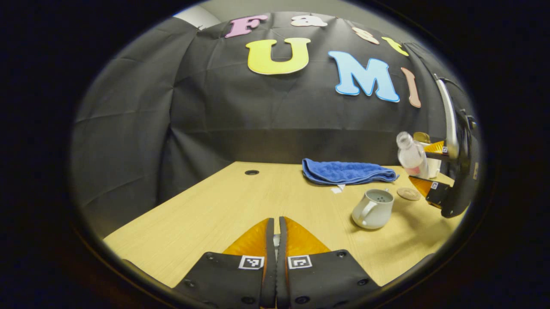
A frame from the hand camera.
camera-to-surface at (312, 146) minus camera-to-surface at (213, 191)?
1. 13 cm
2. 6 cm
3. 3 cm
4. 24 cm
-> 4
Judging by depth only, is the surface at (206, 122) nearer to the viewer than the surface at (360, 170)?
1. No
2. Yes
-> 1
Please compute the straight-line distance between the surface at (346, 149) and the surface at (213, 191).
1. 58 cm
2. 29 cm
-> 1
